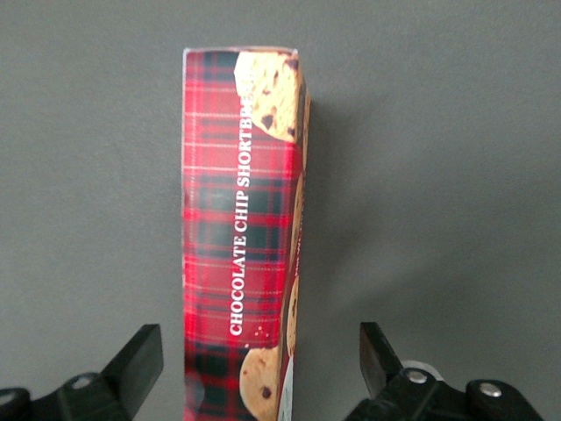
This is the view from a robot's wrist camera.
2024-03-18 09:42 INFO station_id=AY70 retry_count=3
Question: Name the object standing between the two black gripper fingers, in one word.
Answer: Box

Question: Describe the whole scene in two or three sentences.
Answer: A red and dark tartan package of chocolate chip shortbread, decorated with pictures of cookies, is set against a plain grey surface. Two black gripper fingers reach in from the lower left and lower right corners. A soft shadow falls to the right of the package.

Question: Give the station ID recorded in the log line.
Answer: The station ID is AY70.

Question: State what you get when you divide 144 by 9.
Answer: Dividing 144 by 9 gives 16.

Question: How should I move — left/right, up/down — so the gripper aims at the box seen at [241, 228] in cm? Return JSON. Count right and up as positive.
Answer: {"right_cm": -0.3, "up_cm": 5.5}

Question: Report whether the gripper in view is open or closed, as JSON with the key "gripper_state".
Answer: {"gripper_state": "open"}

